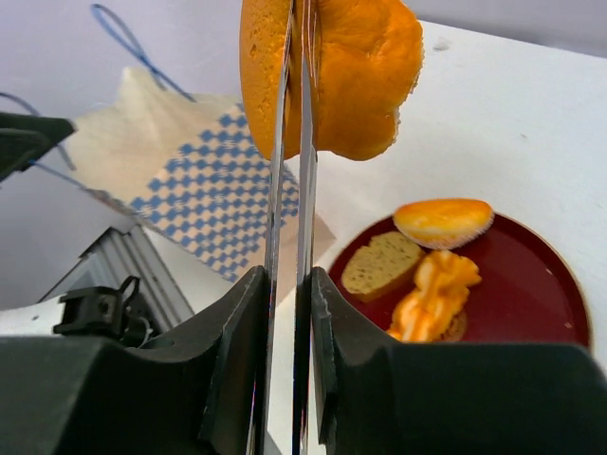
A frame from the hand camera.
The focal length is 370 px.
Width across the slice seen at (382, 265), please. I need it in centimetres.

7.2 cm

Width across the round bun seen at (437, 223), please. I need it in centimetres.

6.1 cm

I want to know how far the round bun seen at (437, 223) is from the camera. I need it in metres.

0.448 m

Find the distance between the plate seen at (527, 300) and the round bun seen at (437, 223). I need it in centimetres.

13.1 cm

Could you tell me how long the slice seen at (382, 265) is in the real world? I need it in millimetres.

102 mm

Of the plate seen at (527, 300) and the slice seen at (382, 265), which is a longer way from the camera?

the slice

